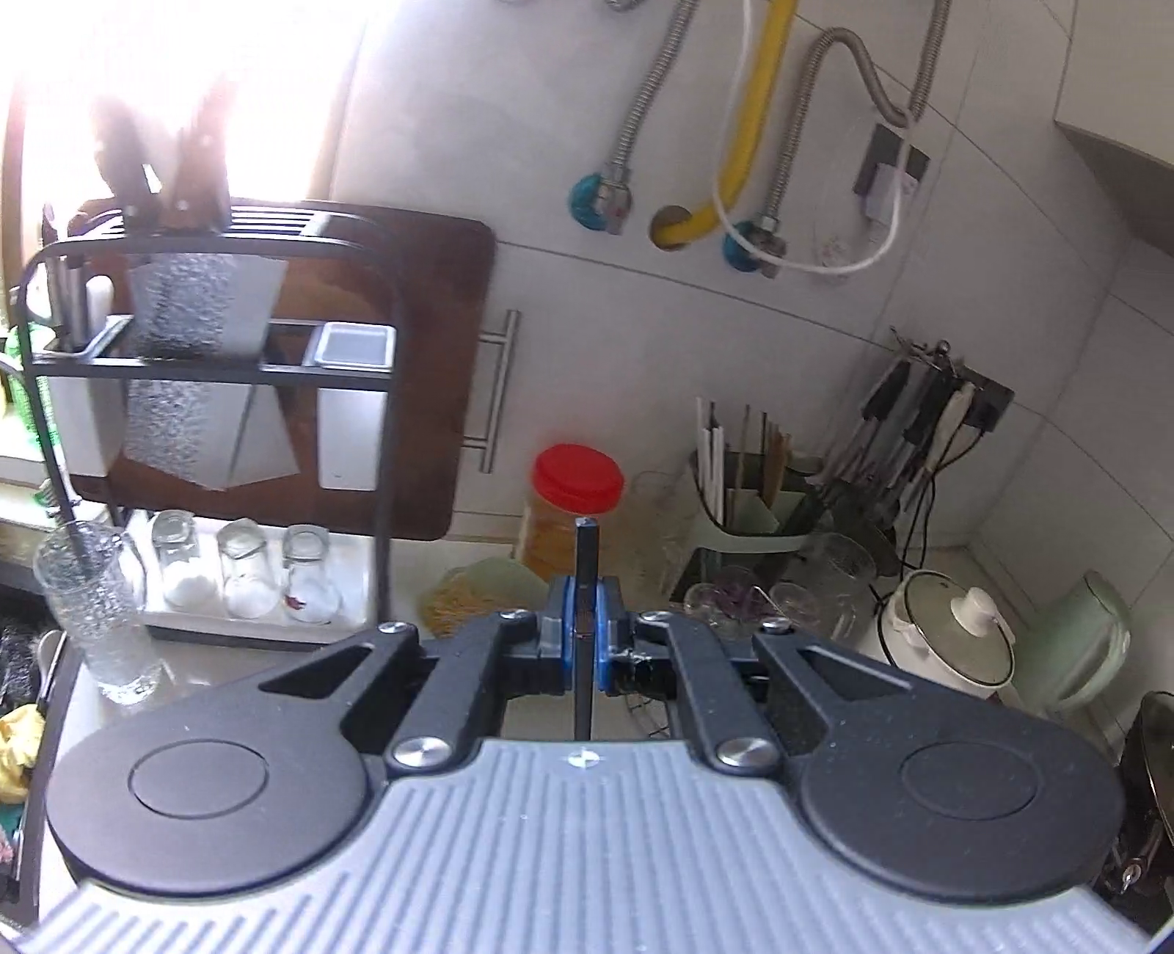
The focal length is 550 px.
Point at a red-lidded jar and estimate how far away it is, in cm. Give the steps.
Position in the image: (572, 478)
Edges: (523, 563), (596, 450)
Size in pixels = sqrt((596 - 523)**2 + (563 - 450)**2) = 135 px
Physical size ~ 13.8 cm
Distance from the camera = focal length * physical size / size in pixels = 550 * 13.8 / 135 = 56.2 cm
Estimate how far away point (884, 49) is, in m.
0.39
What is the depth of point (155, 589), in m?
0.40
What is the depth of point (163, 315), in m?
0.26
